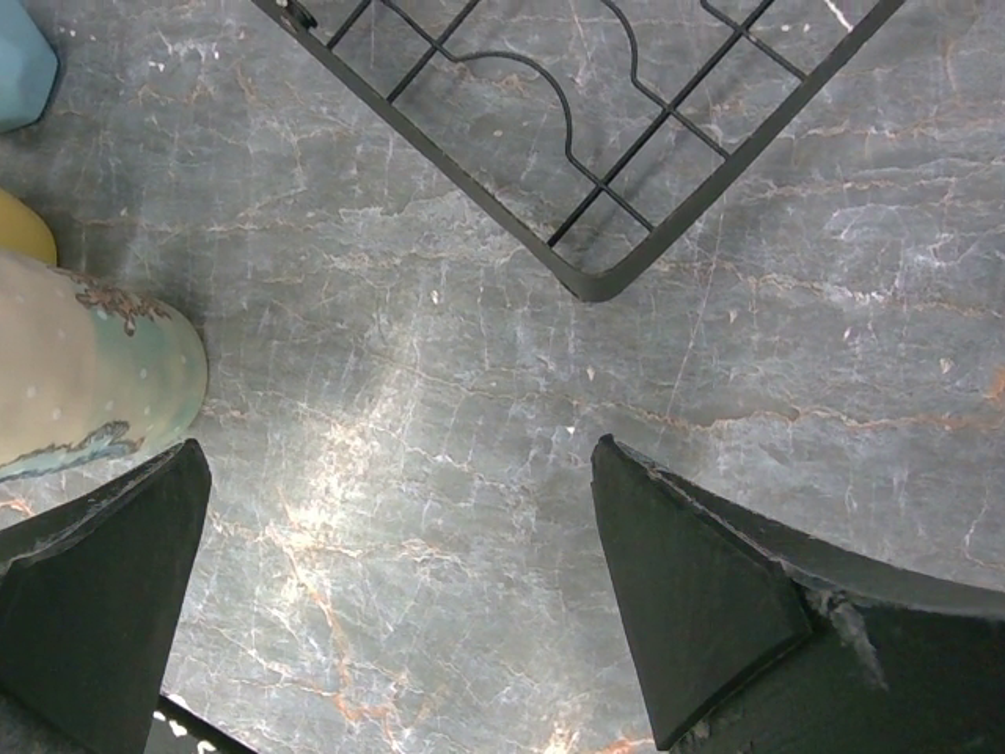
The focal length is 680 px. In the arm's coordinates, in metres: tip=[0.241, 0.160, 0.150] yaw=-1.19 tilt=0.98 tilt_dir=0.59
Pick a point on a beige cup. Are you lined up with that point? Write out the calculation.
Beige cup: at (82, 357)
Going straight down, the gripper lands at: (497, 439)
Offset right in the picture ≈ -0.133 m
Offset up in the picture ≈ 0.029 m
Picture right, in the arm's axes = (cos(yaw), sin(yaw)) = (cos(-1.19), sin(-1.19)) = (0.372, -0.928)
Picture up, in the arm's axes = (-sin(yaw), cos(yaw)) = (0.928, 0.372)
Move = offset right × picture right + offset up × picture up = -0.133 × (0.372, -0.928) + 0.029 × (0.928, 0.372) = (-0.023, 0.134) m
Goal = tip + move = (0.241, 0.160) + (-0.023, 0.134) = (0.218, 0.294) m
Distance to move = √((-0.023)² + 0.134²) = 0.136 m
Lined up (within 0.02 m)? 0.136 ≥ 0.02, so no
